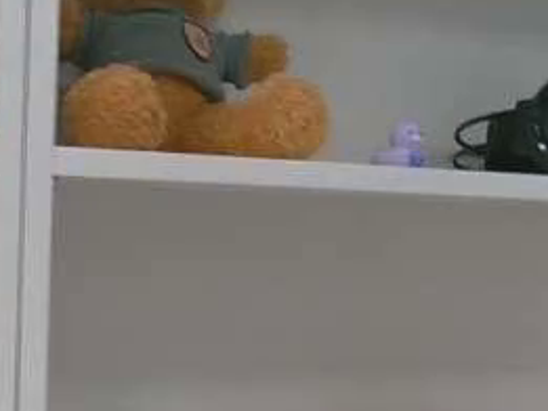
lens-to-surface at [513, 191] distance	25.7 inches
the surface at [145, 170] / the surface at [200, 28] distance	7.9 inches
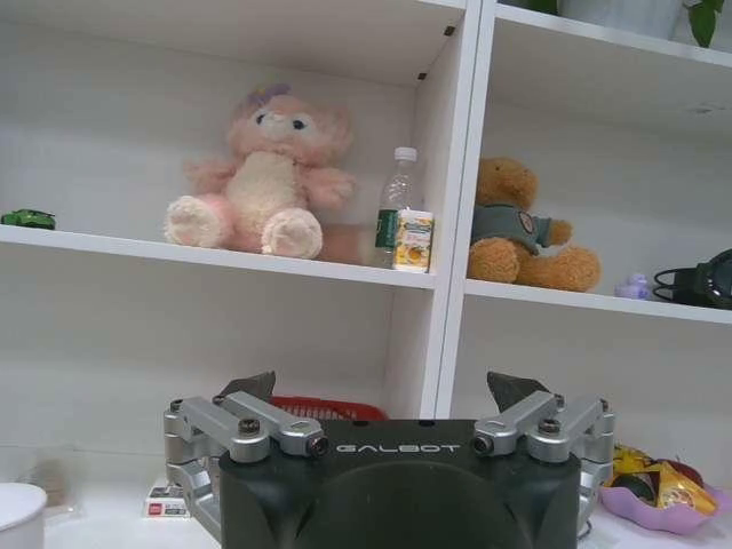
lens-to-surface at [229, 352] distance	29.6 inches
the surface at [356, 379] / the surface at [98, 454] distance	17.0 inches
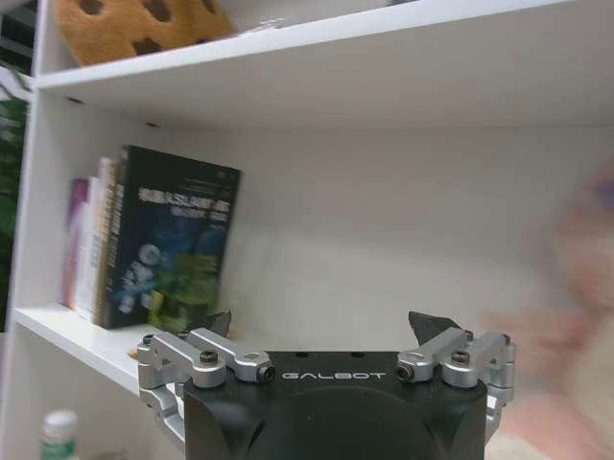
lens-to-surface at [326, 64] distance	12.8 inches
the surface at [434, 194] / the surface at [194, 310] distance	14.1 inches
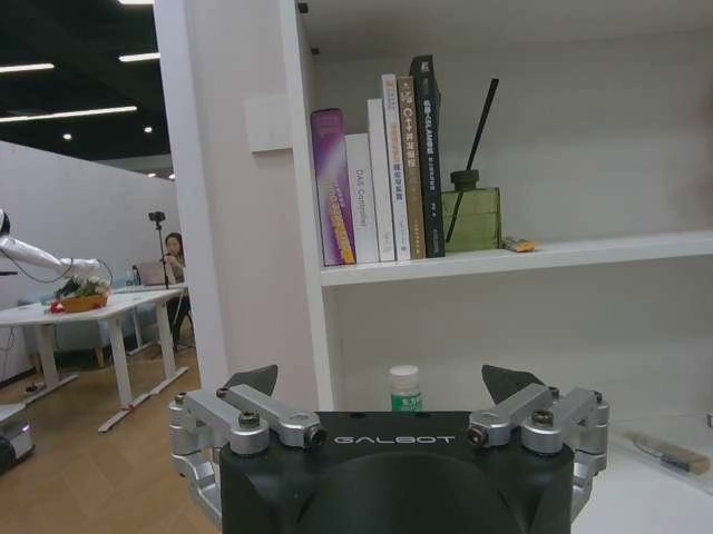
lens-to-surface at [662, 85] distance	28.7 inches
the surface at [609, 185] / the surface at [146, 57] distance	246.1 inches
